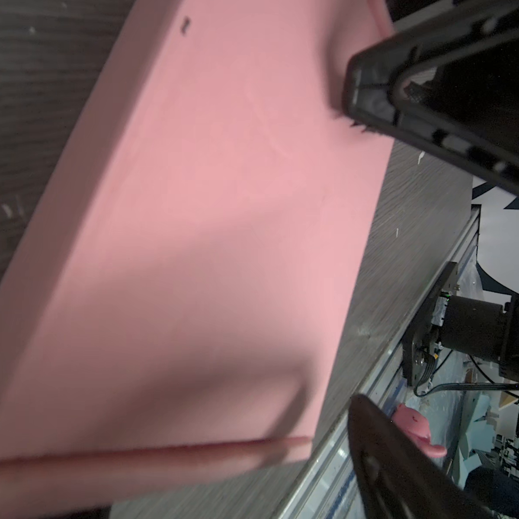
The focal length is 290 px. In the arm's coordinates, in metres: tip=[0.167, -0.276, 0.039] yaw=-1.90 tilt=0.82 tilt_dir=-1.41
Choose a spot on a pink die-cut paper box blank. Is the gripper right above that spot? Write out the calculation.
Pink die-cut paper box blank: at (210, 94)
Where the gripper would land: (180, 379)
Gap right in the image ≈ -0.019 m (as if seen from straight overhead; perspective puts the point's pixel right of the landing spot)
Gap up in the image ≈ 0.084 m
Image right, in the arm's axes = (cos(yaw), sin(yaw)) = (cos(-1.90), sin(-1.90)) = (-0.323, -0.946)
Image up, in the arm's axes = (-sin(yaw), cos(yaw)) = (0.946, -0.323)
Move = gap right · image right + gap up · image up = -0.019 · (-0.323, -0.946) + 0.084 · (0.946, -0.323) = (0.086, -0.009) m
Target = tip + move = (0.167, -0.276) + (0.086, -0.009) = (0.253, -0.285) m
Distance to move = √(0.086² + (-0.009)²) = 0.086 m
Lined up (within 0.02 m)? 0.086 ≥ 0.02, so no
